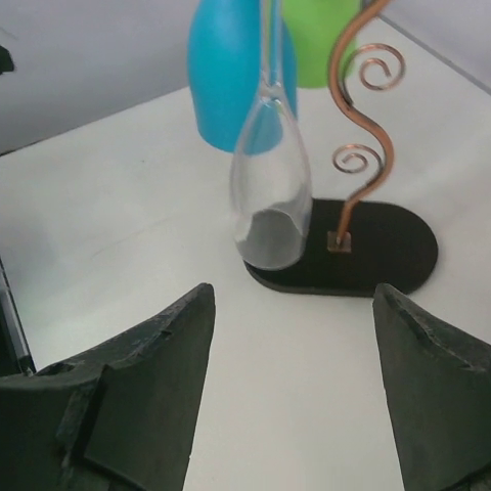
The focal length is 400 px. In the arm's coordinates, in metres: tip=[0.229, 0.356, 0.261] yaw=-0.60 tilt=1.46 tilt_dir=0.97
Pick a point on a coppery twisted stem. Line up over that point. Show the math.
Coppery twisted stem: at (338, 72)
Spot straight below the gripper: (295, 413)
Gap right in the picture ≈ 0.029 m
Gap up in the picture ≈ 0.180 m
Picture right, in the arm's axes = (cos(yaw), sin(yaw)) = (cos(-0.60), sin(-0.60)) = (0.825, -0.565)
Picture up, in the arm's axes = (-sin(yaw), cos(yaw)) = (0.565, 0.825)
Move = gap right × picture right + gap up × picture up = 0.029 × (0.825, -0.565) + 0.180 × (0.565, 0.825) = (0.126, 0.132) m
Target = tip + move = (0.229, 0.356) + (0.126, 0.132) = (0.355, 0.488) m
Distance to move = √(0.126² + 0.132²) = 0.182 m
Lined up before the move (within 0.02 m)? 0.182 ≥ 0.02, so no
